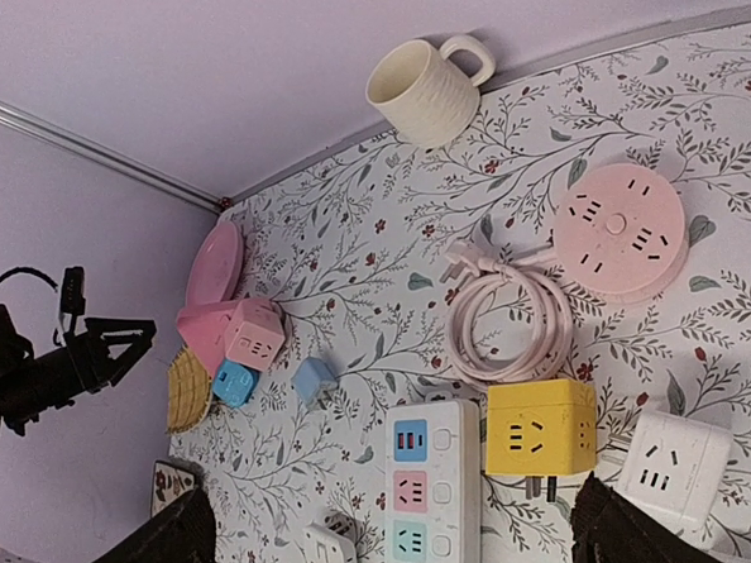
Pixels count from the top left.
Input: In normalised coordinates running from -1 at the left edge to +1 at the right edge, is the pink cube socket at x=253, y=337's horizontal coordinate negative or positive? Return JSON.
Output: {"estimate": "negative"}
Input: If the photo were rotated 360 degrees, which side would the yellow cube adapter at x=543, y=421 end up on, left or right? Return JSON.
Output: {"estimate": "right"}
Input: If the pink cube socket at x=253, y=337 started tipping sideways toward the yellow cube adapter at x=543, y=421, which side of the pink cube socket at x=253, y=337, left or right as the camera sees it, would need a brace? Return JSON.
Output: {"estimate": "right"}
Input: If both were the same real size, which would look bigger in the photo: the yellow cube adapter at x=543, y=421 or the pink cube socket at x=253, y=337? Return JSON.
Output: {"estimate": "the yellow cube adapter"}
